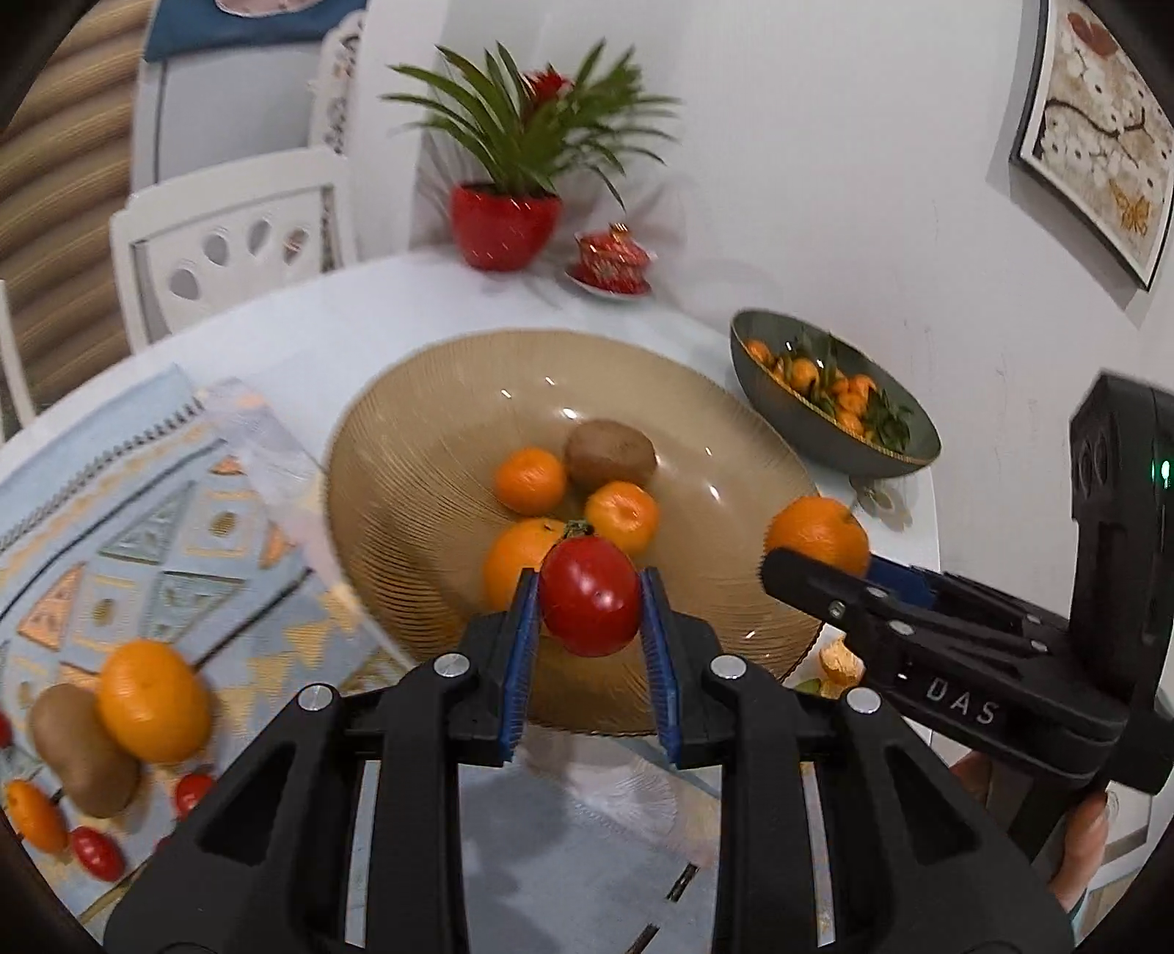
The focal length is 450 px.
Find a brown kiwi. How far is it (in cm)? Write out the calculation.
Location: (601, 452)
Opposite edges: (564, 459), (654, 449)
Apparent span = sqrt((654 - 564)^2 + (459 - 449)^2) = 91 px
Real span ≈ 5.7 cm
Depth = focal length * real span / apparent span = 450 * 5.7 / 91 = 28.2 cm
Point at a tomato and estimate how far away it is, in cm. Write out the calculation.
Location: (588, 588)
Opposite edges: (580, 536), (599, 655)
Apparent span = sqrt((599 - 580)^2 + (655 - 536)^2) = 121 px
Real span ≈ 3.2 cm
Depth = focal length * real span / apparent span = 450 * 3.2 / 121 = 11.9 cm
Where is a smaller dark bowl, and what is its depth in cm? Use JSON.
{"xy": [808, 432], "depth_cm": 35.5}
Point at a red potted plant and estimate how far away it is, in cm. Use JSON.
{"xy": [532, 127], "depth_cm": 41.7}
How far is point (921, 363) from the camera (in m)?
0.460
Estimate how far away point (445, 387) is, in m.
0.273
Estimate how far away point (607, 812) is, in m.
0.152
